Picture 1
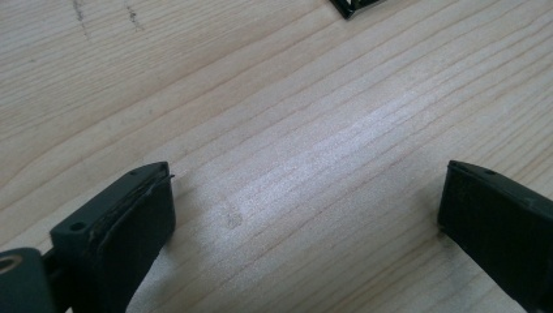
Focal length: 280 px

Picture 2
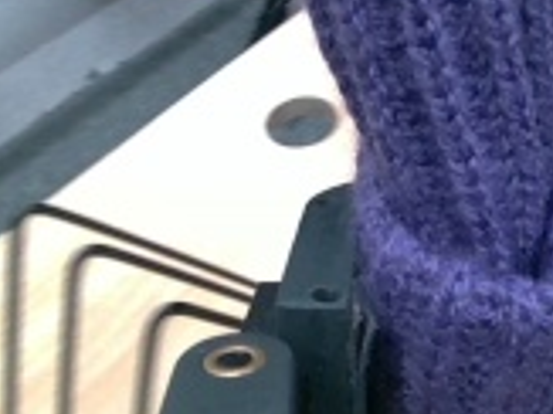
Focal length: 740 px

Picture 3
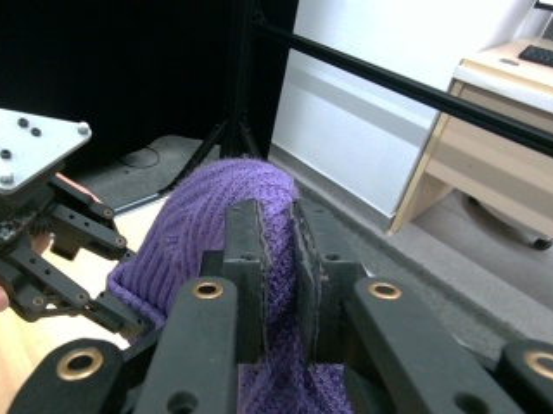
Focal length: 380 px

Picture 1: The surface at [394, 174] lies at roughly 105 mm from the camera.
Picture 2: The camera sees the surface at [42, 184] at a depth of 1381 mm.
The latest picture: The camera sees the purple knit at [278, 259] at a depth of 97 mm.
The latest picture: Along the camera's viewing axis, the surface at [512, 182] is 1265 mm out.
